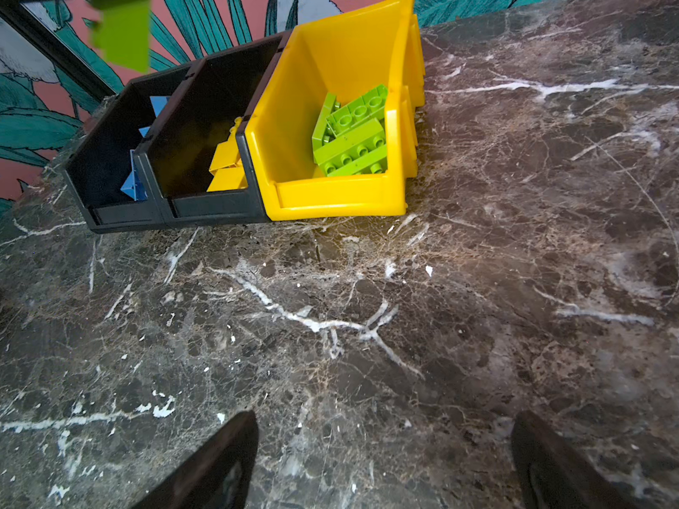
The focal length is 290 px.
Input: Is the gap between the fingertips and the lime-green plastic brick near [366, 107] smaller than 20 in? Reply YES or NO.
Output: YES
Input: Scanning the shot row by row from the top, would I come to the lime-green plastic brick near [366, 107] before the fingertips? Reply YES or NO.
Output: YES
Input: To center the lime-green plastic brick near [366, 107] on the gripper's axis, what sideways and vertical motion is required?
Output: left by 0.4 in; up by 3.5 in
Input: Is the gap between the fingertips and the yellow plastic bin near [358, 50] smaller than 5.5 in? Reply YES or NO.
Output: NO
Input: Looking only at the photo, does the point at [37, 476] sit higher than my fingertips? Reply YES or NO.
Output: NO
